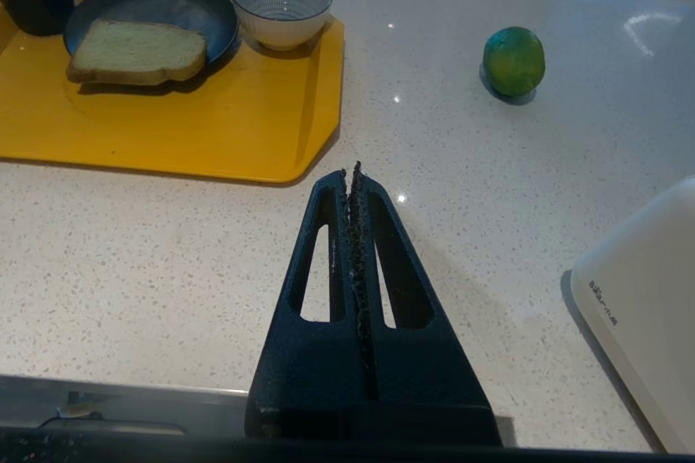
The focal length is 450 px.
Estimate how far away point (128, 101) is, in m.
0.487
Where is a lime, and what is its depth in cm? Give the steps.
Pixel: (513, 61)
Edge pixels: (514, 27), (514, 96)
Size in pixels = 96 − 27 = 69 px
Real size ≈ 7.5 cm
Distance from the camera = focal length × real size ÷ size in pixels = 450 × 7.5 ÷ 69 = 48.9 cm
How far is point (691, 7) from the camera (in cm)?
65.7
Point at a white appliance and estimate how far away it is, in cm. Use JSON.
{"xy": [681, 293], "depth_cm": 27.4}
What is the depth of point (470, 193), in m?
0.441
